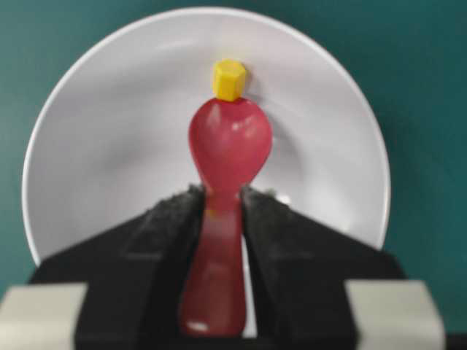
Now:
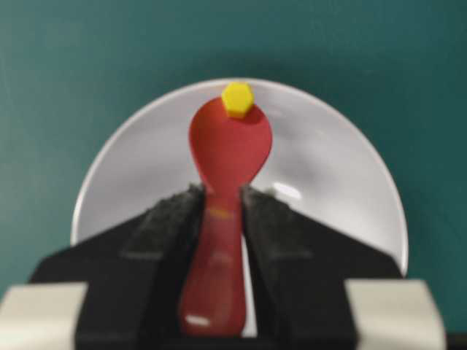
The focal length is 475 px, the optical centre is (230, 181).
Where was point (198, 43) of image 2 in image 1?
out of view
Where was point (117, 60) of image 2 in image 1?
out of view
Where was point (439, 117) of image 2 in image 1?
[432, 49]
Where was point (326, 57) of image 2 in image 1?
out of view
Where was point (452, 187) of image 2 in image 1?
[445, 126]
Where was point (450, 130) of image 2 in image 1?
[444, 64]
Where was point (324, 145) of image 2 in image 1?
[300, 83]
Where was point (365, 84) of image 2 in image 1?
[350, 15]
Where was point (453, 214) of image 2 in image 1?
[445, 155]
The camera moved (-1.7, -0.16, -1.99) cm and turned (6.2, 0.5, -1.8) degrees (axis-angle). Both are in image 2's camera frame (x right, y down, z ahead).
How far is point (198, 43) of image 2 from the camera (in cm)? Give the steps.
In image 1: out of view, so can't triangulate
Depth by eye ≈ 31.2 cm
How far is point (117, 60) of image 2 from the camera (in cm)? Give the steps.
In image 1: out of view, so can't triangulate
Depth by eye ≈ 30.9 cm
